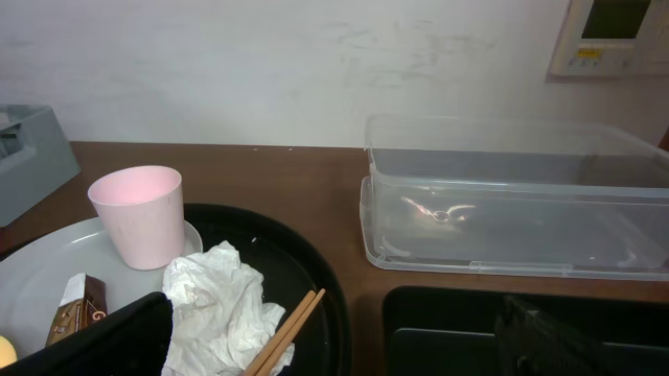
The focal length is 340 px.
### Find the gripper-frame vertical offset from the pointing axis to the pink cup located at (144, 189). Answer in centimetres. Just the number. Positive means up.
-7.4

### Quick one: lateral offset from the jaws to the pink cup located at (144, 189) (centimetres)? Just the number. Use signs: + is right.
-19.1

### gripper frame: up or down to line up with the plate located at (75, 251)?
down

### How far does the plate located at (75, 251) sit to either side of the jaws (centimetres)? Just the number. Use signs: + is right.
-27.0

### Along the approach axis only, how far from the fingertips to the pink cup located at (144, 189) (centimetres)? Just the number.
23.7

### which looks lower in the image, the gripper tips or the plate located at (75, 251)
the gripper tips

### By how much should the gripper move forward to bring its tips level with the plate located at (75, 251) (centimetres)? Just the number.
21.9

